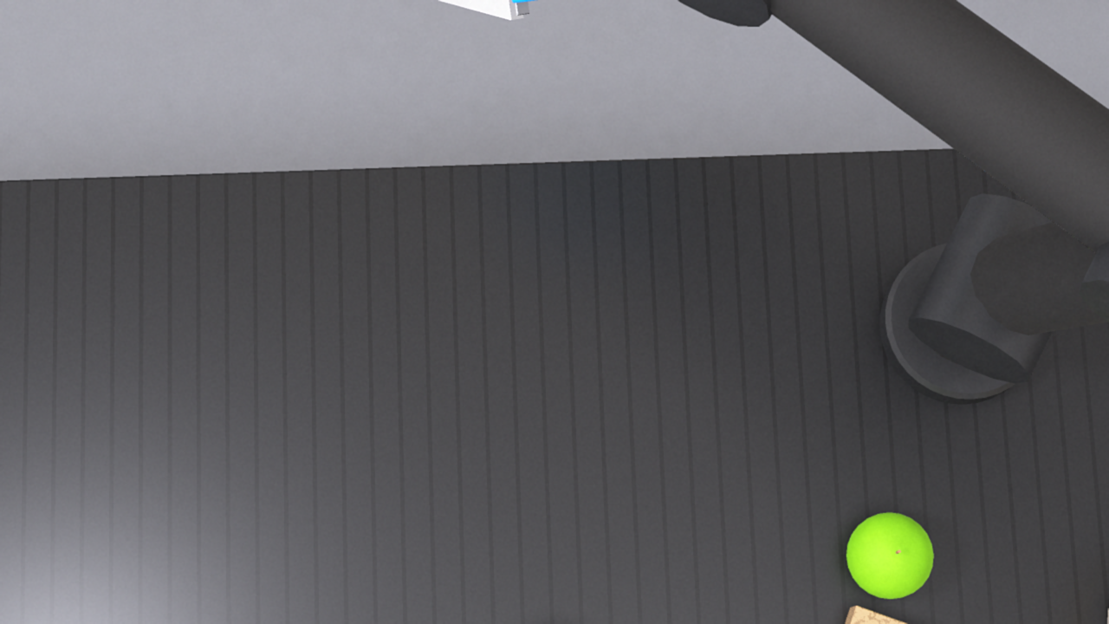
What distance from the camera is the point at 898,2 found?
1250 millimetres

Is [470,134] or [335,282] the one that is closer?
[335,282]

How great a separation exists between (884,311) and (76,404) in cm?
65.5

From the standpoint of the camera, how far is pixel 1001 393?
1.613 metres

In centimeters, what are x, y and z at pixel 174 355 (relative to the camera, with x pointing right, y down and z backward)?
(-30.8, 3.5, -162.9)

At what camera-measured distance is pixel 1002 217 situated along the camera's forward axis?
1.462 m

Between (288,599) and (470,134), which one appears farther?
(470,134)

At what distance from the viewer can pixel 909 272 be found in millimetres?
1613

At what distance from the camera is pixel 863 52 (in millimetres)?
1261

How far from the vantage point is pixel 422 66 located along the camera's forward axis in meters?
2.582

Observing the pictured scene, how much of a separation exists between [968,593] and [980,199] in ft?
1.073

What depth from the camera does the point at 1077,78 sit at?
2.587 metres

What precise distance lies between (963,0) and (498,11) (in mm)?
1321

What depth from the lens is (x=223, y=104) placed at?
101.15 inches

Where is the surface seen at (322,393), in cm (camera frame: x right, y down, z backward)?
(-18.7, 6.6, -162.4)

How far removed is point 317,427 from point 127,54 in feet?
3.645

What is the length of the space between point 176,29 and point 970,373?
1.350m

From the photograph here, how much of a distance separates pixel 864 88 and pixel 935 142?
114mm

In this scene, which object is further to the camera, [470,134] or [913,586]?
[470,134]

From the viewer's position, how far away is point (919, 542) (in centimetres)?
154.9

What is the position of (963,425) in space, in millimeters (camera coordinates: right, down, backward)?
(330, 91, -1624)
